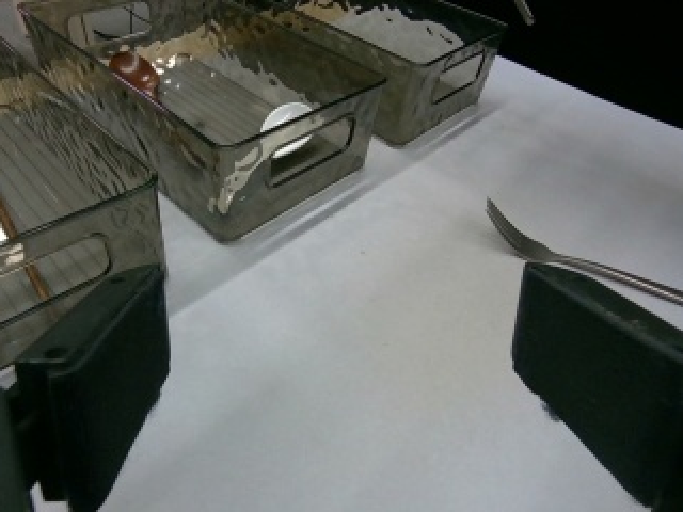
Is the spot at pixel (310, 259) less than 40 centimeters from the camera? yes
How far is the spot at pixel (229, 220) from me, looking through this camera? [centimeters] 28.9
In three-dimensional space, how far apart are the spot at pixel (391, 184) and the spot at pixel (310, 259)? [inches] 4.4
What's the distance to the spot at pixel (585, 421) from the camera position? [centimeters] 8.2
